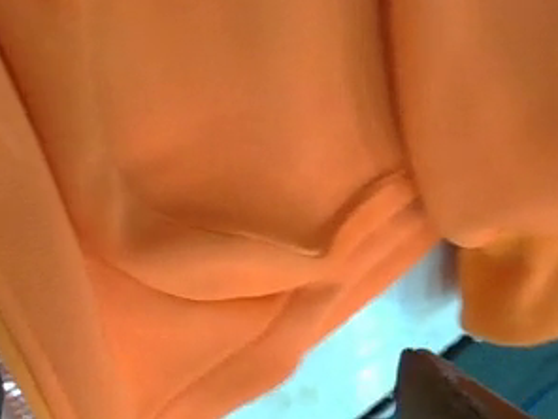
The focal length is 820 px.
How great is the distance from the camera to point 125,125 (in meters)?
0.210

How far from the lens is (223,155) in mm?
235

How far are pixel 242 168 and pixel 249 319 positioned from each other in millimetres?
46

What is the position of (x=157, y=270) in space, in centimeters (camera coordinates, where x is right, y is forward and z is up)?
(-3.3, 21.7, -1.7)

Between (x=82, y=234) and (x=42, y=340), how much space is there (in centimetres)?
3.0

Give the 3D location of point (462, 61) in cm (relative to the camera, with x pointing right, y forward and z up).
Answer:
(5.6, 26.2, 4.5)

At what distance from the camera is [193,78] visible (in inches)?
8.73

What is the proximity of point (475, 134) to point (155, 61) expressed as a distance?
110 mm

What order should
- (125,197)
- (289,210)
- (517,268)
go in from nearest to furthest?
(125,197), (289,210), (517,268)

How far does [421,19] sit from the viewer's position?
0.838 ft

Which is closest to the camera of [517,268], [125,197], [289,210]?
[125,197]

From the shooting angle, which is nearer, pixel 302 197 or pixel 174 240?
pixel 174 240

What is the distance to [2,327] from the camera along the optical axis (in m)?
0.185

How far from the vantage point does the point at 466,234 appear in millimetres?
279

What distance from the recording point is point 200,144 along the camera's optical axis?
0.228m

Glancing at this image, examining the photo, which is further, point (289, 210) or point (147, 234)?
point (289, 210)

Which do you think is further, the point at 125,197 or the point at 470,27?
the point at 470,27

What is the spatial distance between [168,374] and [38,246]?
7.3 centimetres

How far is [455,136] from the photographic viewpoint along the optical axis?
10.50 inches

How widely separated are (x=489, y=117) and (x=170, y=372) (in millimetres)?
128

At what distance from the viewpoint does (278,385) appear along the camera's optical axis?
284 mm

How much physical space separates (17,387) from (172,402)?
0.061m

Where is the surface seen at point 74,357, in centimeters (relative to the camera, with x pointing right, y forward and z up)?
(-5.1, 19.8, -3.7)
